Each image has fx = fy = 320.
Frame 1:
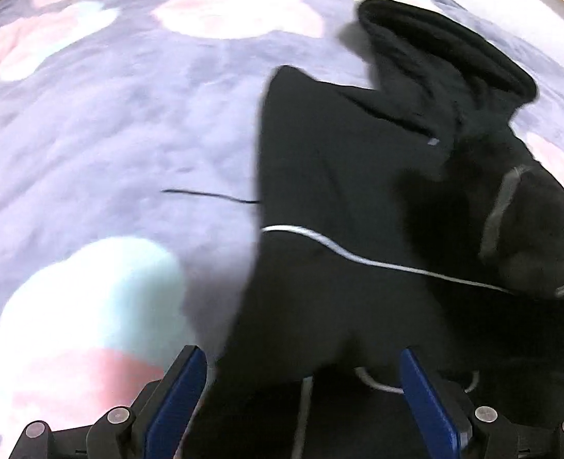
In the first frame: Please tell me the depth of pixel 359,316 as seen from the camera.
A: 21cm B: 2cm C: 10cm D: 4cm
A
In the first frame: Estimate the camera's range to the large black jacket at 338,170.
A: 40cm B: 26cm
B
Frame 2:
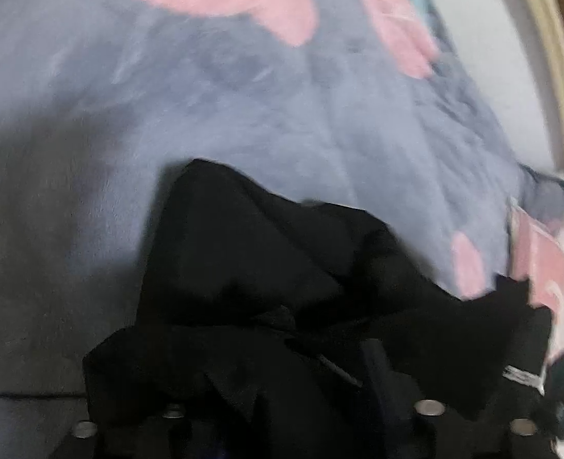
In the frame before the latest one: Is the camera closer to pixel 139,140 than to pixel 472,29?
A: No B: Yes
B
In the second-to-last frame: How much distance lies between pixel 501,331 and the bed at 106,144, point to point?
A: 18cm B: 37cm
B
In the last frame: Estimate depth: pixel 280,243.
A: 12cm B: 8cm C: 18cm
C
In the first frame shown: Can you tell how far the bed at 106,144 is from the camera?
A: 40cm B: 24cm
B
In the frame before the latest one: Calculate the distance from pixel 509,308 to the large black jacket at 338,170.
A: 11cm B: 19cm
B
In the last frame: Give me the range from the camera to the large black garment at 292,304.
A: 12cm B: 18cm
B
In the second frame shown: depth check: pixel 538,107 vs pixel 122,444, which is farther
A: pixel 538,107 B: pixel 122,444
A
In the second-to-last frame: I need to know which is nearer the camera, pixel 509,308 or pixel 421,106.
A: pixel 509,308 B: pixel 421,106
A
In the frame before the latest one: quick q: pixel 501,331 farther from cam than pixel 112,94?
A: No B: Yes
A
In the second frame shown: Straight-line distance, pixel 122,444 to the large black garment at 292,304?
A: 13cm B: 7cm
A
